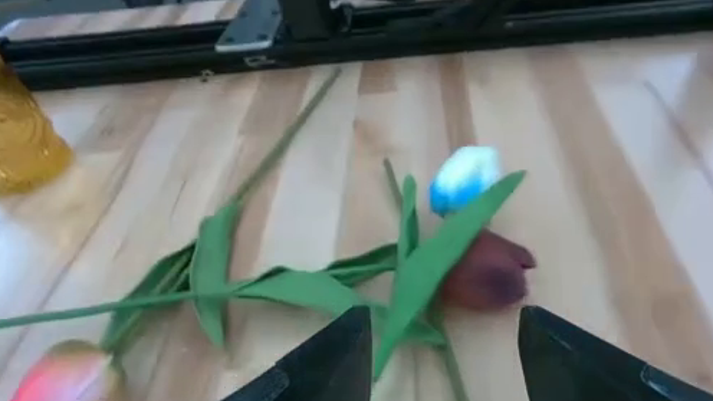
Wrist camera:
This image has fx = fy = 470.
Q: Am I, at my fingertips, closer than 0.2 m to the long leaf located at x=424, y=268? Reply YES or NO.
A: YES
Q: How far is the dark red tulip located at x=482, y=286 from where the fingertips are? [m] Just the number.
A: 0.098
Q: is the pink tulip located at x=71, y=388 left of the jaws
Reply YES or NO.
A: YES
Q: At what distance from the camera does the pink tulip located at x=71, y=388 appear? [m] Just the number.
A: 0.182
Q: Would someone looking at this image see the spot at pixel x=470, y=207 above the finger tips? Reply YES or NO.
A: YES
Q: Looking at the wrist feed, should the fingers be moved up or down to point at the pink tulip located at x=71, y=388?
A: down
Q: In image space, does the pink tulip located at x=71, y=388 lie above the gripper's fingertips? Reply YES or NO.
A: NO
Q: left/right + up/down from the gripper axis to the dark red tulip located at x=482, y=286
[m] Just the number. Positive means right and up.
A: 0.024, -0.030
